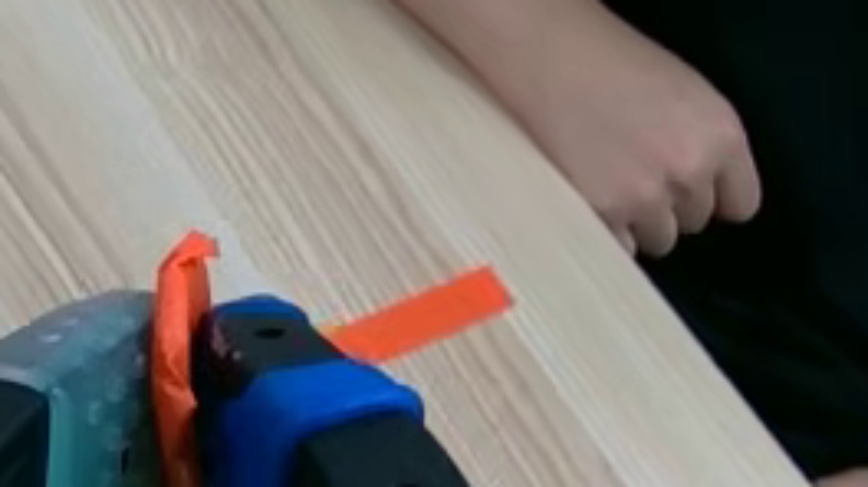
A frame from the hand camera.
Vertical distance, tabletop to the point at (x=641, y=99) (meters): 0.035
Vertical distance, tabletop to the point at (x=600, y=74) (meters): 0.034
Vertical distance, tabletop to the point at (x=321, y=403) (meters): 0.299
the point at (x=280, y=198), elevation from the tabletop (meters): 0.000
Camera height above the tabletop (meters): 0.385
